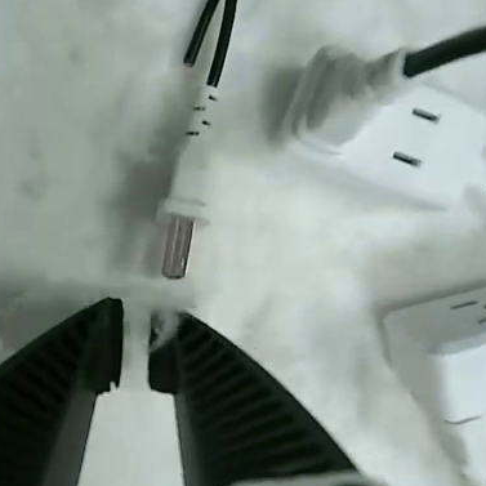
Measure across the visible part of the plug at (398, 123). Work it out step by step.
True size ~ 4.8 cm
Edge pixels: (296, 91), (482, 149)
Size in the image = sqrt((482 - 296)**2 + (149 - 91)**2) = 195 px
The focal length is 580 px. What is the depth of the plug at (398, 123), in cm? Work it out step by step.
Distance from the camera = focal length * true size / size in the image = 580 * 4.8 / 195 = 14.3 cm
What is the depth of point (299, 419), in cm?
9.7
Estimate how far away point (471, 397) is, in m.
0.133
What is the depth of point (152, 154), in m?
0.164
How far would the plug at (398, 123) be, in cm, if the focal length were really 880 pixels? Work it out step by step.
Distance from the camera = focal length * true size / size in the image = 880 * 4.8 / 195 = 21.7 cm
